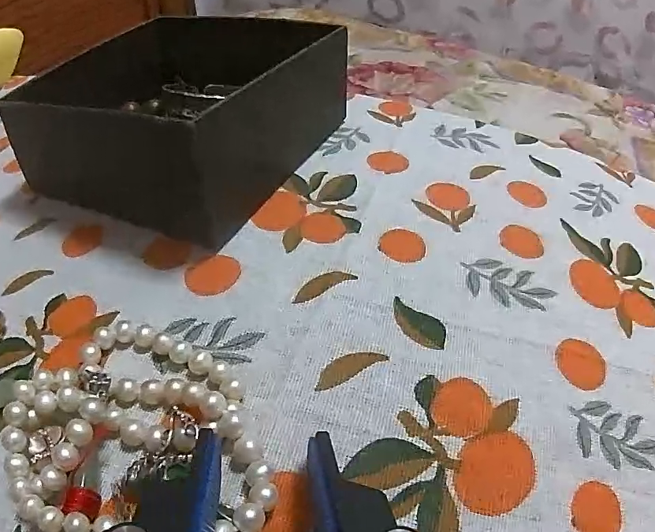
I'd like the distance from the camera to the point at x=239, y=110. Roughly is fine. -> Approximately 0.17 m
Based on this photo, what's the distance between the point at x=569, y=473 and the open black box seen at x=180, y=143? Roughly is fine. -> Approximately 0.16 m
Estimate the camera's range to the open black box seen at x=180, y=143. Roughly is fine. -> Approximately 0.15 m
